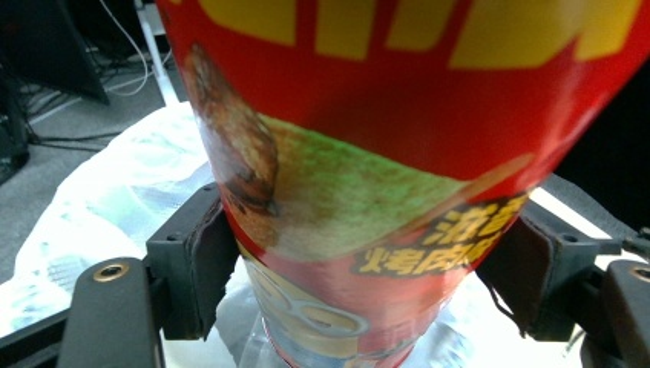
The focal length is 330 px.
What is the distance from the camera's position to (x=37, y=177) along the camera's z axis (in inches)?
53.30

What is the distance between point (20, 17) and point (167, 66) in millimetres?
671

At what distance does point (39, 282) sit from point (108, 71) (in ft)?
7.17

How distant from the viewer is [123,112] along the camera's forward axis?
65.81 inches

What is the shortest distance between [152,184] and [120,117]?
67.40 inches

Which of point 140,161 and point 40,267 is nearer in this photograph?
point 40,267

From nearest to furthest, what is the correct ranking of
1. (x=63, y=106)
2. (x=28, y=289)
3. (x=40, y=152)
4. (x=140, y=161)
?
(x=28, y=289) → (x=140, y=161) → (x=40, y=152) → (x=63, y=106)

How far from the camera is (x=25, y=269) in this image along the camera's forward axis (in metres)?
0.16

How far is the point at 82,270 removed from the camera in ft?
0.59

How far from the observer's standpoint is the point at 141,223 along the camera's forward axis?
0.754 feet

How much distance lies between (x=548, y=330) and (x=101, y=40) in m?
2.28

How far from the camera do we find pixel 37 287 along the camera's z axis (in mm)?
156

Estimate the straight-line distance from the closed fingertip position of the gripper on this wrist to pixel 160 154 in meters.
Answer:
0.17

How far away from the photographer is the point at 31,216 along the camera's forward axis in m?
1.22

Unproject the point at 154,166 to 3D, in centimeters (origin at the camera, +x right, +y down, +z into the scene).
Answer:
(-11.4, -1.1, 22.3)

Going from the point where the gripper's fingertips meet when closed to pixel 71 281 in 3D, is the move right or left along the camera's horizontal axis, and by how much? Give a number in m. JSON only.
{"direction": "left", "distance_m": 0.142}

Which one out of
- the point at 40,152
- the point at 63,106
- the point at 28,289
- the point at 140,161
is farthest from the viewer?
the point at 63,106

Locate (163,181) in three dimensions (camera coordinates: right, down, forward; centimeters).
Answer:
(-11.1, -0.1, 22.9)

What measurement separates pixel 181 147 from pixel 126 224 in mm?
62

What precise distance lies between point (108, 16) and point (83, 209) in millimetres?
1974

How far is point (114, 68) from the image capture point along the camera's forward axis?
75.34 inches

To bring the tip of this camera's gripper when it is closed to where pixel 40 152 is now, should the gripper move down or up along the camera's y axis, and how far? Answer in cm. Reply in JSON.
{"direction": "up", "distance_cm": 14.2}

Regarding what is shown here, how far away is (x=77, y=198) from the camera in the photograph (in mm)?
190

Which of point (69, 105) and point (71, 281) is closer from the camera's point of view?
point (71, 281)

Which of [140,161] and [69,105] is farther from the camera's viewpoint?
[69,105]

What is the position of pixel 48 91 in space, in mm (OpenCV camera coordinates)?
(-1456, -487, 1741)

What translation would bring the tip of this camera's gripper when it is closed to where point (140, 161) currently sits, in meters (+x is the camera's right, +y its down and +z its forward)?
(-0.131, -0.021, 0.104)
